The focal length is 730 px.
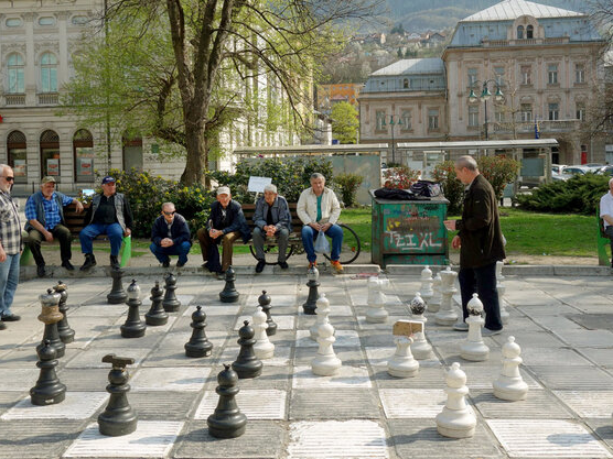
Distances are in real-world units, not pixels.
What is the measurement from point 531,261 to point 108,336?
8062mm

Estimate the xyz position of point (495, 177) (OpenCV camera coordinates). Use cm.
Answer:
(622, -171, 2405)

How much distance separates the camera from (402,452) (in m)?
4.36

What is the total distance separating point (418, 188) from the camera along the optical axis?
1403 cm

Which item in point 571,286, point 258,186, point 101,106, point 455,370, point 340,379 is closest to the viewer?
point 455,370

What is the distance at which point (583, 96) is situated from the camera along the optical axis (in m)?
79.1

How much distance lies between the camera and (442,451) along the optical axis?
14.4 ft

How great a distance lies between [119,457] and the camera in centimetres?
429

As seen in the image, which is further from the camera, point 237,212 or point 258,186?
point 258,186

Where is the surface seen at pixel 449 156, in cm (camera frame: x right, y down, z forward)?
(663, -338, 3395)

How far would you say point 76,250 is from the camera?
47.0 ft

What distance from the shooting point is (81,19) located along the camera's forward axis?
4907cm

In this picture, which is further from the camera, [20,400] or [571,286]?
[571,286]

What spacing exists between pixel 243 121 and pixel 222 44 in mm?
13344

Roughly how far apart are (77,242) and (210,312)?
290 inches

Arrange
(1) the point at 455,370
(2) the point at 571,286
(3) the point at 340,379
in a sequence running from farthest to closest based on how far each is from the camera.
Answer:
1. (2) the point at 571,286
2. (3) the point at 340,379
3. (1) the point at 455,370

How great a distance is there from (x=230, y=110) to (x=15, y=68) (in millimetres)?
27825

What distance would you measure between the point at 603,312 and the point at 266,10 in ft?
44.4

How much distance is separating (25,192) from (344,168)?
98.1 ft

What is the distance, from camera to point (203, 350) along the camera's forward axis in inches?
262

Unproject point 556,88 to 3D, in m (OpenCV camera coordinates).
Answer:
(27.24, -15.39, 79.69)

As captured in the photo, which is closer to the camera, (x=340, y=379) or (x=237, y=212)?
(x=340, y=379)

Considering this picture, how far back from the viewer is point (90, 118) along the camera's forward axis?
118 feet
